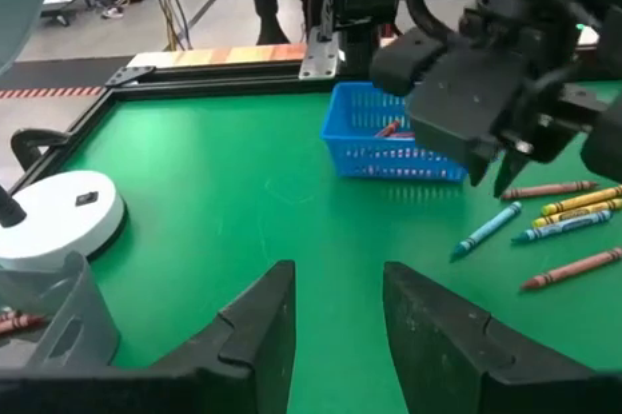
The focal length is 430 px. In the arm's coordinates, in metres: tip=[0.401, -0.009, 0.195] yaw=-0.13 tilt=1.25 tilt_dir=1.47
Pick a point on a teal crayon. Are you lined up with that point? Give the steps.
Teal crayon: at (513, 211)
Spot straight below the gripper: below the picture
Offset right in the picture ≈ 0.161 m
Offset up in the picture ≈ 0.219 m
Picture right, in the arm's axes = (cos(yaw), sin(yaw)) = (cos(-0.13), sin(-0.13)) = (0.992, -0.130)
Picture up, in the arm's axes = (-sin(yaw), cos(yaw)) = (0.130, 0.992)
Move = offset right · picture right + offset up · picture up = 0.161 · (0.992, -0.130) + 0.219 · (0.130, 0.992) = (0.188, 0.196) m
New position = tip + move = (0.401, -0.009) + (0.188, 0.196) = (0.589, 0.187) m
Distance to move = √(0.188² + 0.196²) = 0.272 m
Lined up (within 0.02 m)? 0.272 ≥ 0.02, so no
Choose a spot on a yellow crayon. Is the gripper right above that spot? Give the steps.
Yellow crayon: at (578, 204)
Spot straight below the gripper: below the picture
Offset right in the picture ≈ 0.217 m
Offset up in the picture ≈ 0.220 m
Picture right, in the arm's axes = (cos(yaw), sin(yaw)) = (cos(-0.13), sin(-0.13)) = (0.992, -0.130)
Picture up, in the arm's axes = (-sin(yaw), cos(yaw)) = (0.130, 0.992)
Move = offset right · picture right + offset up · picture up = 0.217 · (0.992, -0.130) + 0.220 · (0.130, 0.992) = (0.244, 0.190) m
New position = tip + move = (0.401, -0.009) + (0.244, 0.190) = (0.645, 0.181) m
Distance to move = √(0.244² + 0.190²) = 0.309 m
Lined up (within 0.02 m)? 0.309 ≥ 0.02, so no
